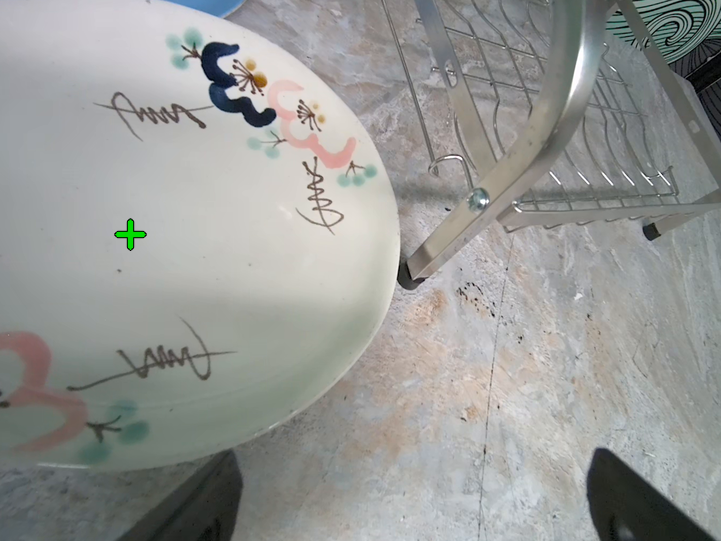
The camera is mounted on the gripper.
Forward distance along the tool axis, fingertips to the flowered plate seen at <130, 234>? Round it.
Around 8 centimeters to go.

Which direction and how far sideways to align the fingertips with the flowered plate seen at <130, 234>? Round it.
Around 12 centimeters left.

